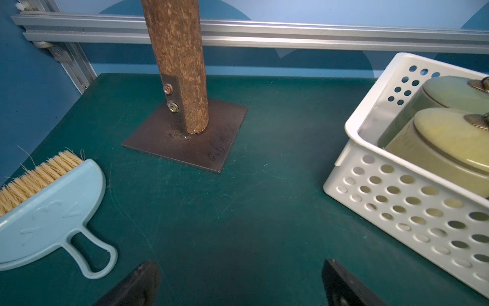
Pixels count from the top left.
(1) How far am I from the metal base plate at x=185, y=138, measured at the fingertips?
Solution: roughly 18.2 centimetres
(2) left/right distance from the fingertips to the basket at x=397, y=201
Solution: right 13.5 centimetres
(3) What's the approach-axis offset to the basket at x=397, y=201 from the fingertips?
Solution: roughly 5.7 centimetres
